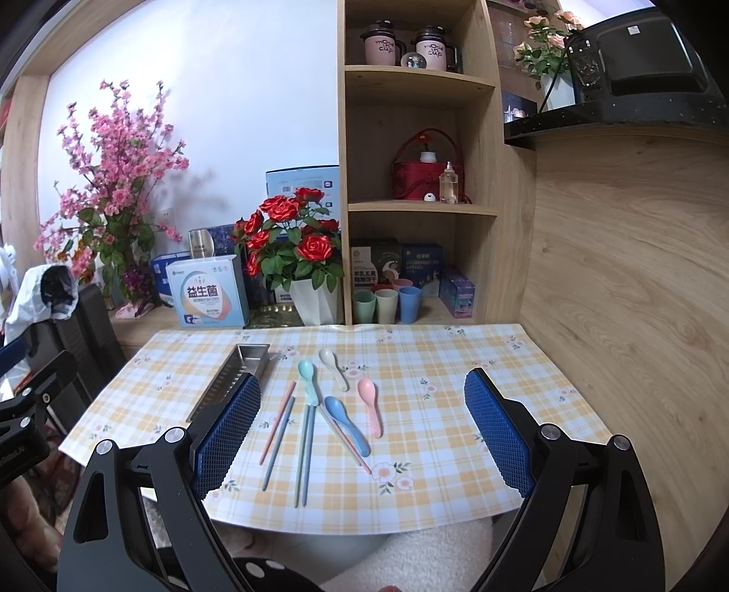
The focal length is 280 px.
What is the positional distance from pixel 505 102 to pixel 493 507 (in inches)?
48.54

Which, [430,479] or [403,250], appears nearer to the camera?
[430,479]

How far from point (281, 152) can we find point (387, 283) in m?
0.653

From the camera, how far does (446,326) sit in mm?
828

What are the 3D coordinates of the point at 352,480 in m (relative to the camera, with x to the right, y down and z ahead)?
(-0.011, 0.276, 0.375)

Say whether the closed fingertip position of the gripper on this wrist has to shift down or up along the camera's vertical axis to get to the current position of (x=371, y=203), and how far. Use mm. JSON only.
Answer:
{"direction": "up", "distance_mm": 291}

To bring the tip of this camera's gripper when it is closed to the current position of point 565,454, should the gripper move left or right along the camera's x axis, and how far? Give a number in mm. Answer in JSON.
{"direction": "right", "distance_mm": 59}

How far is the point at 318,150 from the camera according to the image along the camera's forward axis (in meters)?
0.951

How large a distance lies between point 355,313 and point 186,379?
511 mm

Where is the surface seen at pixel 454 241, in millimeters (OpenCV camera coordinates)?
(375, -240, 1050)

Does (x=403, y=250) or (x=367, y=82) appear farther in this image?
(x=403, y=250)

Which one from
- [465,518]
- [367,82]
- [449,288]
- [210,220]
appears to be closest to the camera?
[465,518]

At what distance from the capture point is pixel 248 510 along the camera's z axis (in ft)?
1.015

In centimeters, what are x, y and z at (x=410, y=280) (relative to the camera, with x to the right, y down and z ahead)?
(19.4, -8.4, 105.7)

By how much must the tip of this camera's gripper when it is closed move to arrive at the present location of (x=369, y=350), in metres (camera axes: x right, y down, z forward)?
(0.024, 0.089, 0.593)

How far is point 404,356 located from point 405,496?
15.22 inches

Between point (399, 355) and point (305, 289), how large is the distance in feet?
1.017

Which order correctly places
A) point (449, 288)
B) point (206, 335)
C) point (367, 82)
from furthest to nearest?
point (449, 288)
point (206, 335)
point (367, 82)

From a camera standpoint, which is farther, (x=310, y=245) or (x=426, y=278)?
(x=426, y=278)

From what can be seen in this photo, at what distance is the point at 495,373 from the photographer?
60.2 cm

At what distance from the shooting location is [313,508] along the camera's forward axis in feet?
1.066

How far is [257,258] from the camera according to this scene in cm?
71.7

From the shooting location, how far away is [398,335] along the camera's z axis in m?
0.783

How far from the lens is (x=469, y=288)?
87.9 centimetres

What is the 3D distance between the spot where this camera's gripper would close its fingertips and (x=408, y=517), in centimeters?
32.9

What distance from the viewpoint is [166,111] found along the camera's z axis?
2.663ft

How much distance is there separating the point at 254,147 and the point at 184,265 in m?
0.528
